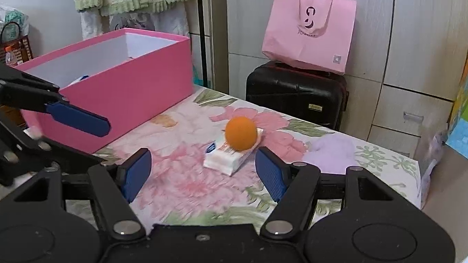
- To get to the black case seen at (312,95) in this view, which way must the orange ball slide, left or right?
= right
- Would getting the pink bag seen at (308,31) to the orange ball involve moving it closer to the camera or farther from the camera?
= closer
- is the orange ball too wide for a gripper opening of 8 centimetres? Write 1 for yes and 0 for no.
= 0
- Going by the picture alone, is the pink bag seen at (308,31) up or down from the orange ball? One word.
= up
